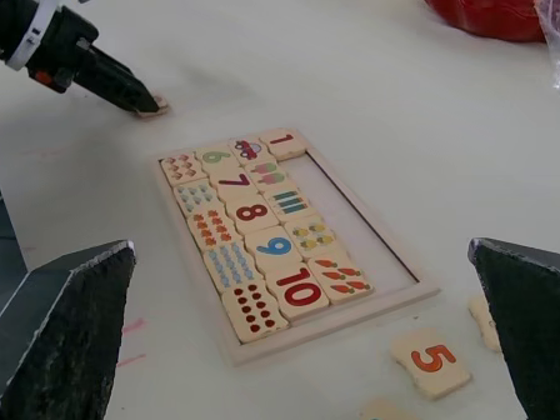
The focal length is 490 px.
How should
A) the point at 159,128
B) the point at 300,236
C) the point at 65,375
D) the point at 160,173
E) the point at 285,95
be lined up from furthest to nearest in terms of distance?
the point at 285,95
the point at 159,128
the point at 160,173
the point at 300,236
the point at 65,375

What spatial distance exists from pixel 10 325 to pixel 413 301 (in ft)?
0.82

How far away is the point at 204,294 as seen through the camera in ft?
0.91

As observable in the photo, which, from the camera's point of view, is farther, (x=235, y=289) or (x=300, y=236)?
(x=300, y=236)

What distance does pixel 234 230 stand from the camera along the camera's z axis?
0.32 meters

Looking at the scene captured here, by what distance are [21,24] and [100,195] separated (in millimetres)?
143

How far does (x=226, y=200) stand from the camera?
339mm

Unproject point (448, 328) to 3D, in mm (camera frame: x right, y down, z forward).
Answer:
(91, 64, 267)

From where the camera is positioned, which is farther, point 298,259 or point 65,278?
point 298,259

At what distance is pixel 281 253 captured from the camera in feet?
0.99

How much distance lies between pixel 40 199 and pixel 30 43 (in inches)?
4.72

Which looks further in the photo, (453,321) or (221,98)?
(221,98)

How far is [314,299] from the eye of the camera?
0.28m

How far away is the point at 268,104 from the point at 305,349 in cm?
26.4

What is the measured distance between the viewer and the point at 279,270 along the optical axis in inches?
11.44

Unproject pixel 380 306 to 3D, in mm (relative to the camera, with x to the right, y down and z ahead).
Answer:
(56, 55, 276)

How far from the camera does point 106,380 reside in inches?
3.20

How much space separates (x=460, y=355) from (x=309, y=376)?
8.1cm

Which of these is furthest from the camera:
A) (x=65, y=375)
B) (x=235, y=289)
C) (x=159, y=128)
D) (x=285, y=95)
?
(x=285, y=95)

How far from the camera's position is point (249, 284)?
0.28 m

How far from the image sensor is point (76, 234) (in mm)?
315

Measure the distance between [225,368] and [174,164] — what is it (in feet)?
0.59

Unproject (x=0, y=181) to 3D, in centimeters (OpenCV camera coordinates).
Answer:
(-21.3, -2.2, 35.8)
